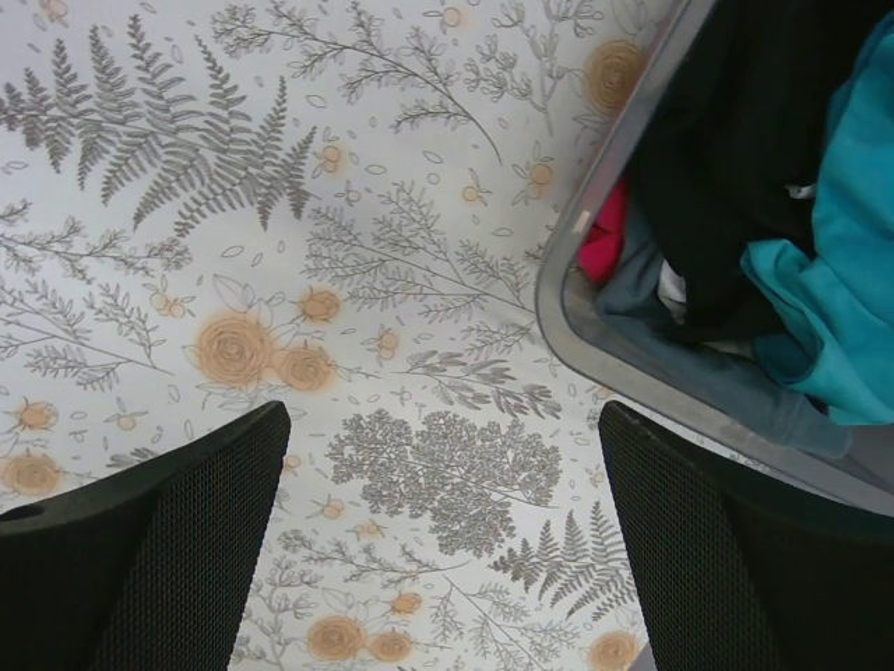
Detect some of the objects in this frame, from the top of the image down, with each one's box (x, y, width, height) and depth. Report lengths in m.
1. gray plastic bin: [536, 0, 358, 516]; 0.252 m
2. black cloth: [630, 0, 264, 342]; 0.216 m
3. turquoise cloth: [742, 13, 152, 412]; 0.256 m
4. red cloth: [578, 178, 49, 106]; 0.308 m
5. gray-blue cloth: [595, 204, 256, 253]; 0.267 m

